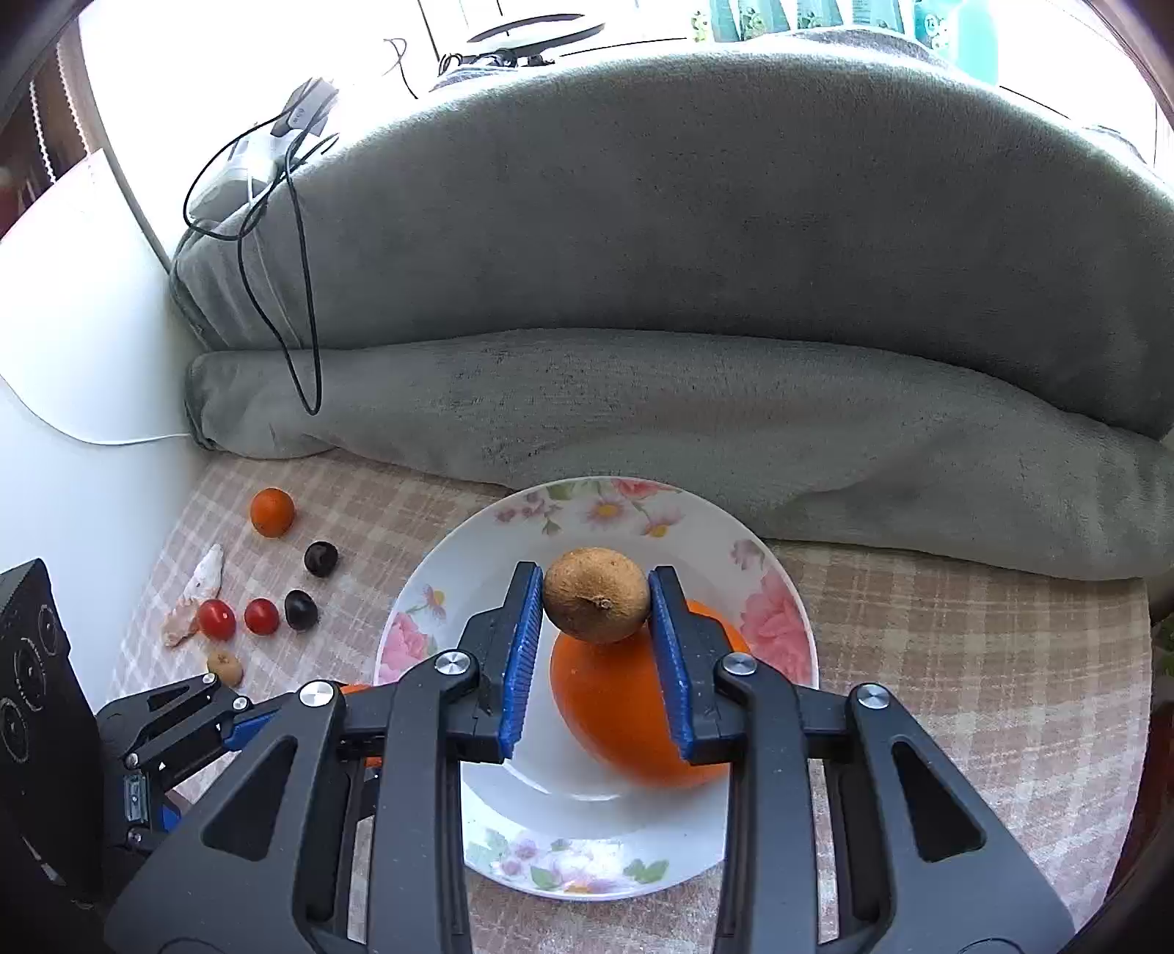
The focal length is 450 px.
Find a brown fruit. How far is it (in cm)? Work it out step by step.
Location: (593, 591)
Edges: (596, 547), (596, 643)
Apparent span = 643 − 547 = 96 px
Physical span ≈ 2.5 cm
Distance = focal length × physical span / apparent span = 450 × 2.5 / 96 = 11.7 cm
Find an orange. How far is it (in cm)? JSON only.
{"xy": [271, 511], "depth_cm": 26.5}
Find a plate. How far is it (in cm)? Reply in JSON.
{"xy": [556, 823], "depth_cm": 13.2}
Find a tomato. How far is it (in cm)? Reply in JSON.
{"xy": [218, 624], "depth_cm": 22.2}
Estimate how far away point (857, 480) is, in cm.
17.0
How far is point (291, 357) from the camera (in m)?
0.30
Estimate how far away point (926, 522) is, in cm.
16.2
